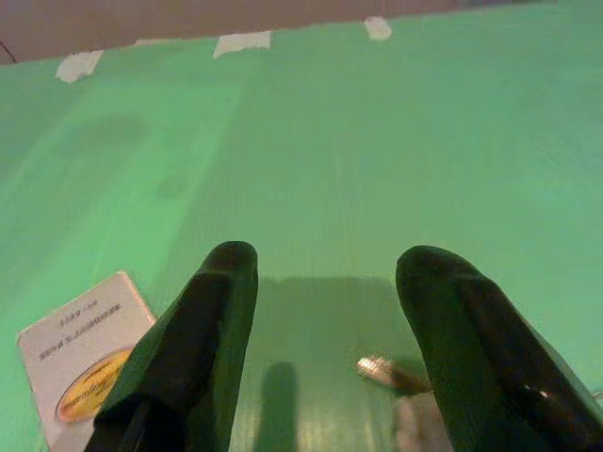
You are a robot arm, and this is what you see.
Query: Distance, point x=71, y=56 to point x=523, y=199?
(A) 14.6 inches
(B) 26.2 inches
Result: A
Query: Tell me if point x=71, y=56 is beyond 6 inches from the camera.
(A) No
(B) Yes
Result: B
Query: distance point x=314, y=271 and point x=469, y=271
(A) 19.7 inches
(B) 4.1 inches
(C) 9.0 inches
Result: B
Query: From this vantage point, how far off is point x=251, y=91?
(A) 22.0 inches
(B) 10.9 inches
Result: B
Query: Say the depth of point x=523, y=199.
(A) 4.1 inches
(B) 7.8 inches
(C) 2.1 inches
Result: B
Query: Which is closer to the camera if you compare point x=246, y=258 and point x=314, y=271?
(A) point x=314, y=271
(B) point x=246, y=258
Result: B
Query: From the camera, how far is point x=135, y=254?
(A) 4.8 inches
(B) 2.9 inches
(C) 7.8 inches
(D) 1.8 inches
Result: C
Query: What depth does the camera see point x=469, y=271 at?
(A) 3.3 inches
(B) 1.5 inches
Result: A
